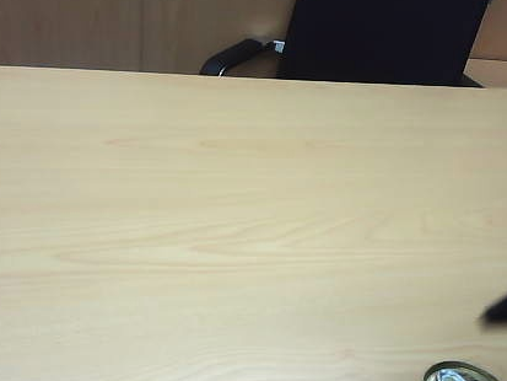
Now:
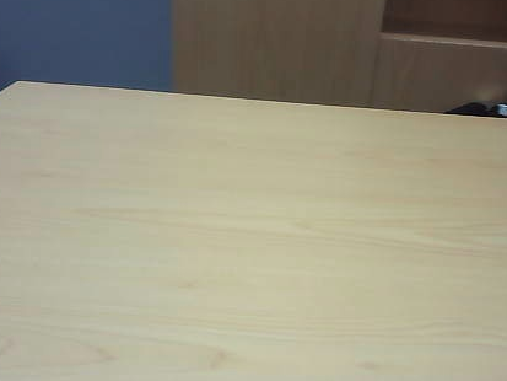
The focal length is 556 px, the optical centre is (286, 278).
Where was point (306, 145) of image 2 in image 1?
[61, 134]
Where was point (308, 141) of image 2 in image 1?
[64, 128]
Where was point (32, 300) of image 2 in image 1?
out of view
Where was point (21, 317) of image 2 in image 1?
out of view
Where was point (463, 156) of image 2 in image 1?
[233, 136]
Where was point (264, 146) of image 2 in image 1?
[9, 140]
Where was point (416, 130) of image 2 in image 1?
[185, 103]
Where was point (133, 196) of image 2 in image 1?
out of view
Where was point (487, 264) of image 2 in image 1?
[258, 279]
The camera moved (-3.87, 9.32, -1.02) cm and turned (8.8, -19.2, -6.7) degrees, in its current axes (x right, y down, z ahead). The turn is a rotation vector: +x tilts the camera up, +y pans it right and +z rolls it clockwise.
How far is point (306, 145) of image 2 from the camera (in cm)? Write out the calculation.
Same point in image 1: (61, 134)
Lens distortion: small
Corrected for the turn = (61, 134) rotated by (-8.8, 19.2, 6.7) degrees = (273, 217)
Shift in y = 217 - 145 = 72 px
Pixels from centre = 217 - 278 = -61 px
Depth = (focal length * move down - pixels from centre * move ahead) / shift = (556 * 9.32 - (-61) * (-1.02)) / 72 = (5181.92 - 62.22) / 72 = 5119.7 / 72 = 71.1 cm
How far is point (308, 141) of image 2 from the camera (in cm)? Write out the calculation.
Same point in image 1: (64, 128)
Lens distortion: small
Corrected for the turn = (64, 128) rotated by (-8.8, 19.2, 6.7) degrees = (276, 212)
Shift in y = 212 - 141 = 71 px
Pixels from centre = 212 - 278 = -66 px
Depth = (focal length * move down - pixels from centre * move ahead) / shift = (556 * 9.32 - (-66) * (-1.02)) / 71 = (5181.92 - 67.32) / 71 = 5114.6 / 71 = 72.0 cm
